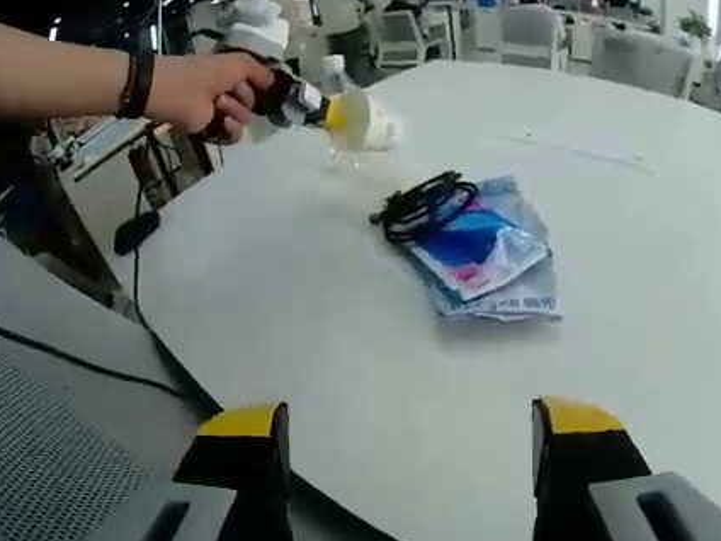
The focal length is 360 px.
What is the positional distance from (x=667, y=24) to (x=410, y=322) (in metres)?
5.717

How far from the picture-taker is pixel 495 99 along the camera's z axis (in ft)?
2.283

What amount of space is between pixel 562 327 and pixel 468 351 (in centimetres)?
8.5

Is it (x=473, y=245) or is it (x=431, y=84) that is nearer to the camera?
(x=473, y=245)

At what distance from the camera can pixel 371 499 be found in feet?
0.673

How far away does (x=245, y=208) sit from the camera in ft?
1.707

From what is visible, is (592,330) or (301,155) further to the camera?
(301,155)

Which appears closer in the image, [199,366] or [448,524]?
[448,524]

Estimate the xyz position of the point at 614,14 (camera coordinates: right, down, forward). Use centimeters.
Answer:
(351.4, -368.6, 316.8)

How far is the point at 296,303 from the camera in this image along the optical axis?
35.5cm

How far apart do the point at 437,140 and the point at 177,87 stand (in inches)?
17.42

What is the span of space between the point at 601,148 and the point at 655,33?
17.858 feet

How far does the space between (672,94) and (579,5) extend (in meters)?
4.496

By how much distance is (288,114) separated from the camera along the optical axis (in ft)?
1.123

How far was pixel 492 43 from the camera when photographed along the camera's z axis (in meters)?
3.904

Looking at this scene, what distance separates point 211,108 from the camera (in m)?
0.281

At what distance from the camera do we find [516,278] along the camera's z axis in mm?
300

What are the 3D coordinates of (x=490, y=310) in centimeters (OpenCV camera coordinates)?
(10.3, 3.3, 27.2)

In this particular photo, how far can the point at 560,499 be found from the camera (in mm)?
58

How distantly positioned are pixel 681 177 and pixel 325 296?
0.555 metres

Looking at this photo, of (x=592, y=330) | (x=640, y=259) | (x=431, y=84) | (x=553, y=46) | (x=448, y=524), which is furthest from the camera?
(x=553, y=46)

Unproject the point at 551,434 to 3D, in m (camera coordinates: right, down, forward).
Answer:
(0.049, 0.045, 0.078)

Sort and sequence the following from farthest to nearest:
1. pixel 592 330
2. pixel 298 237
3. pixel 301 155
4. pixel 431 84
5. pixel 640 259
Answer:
1. pixel 431 84
2. pixel 301 155
3. pixel 298 237
4. pixel 640 259
5. pixel 592 330
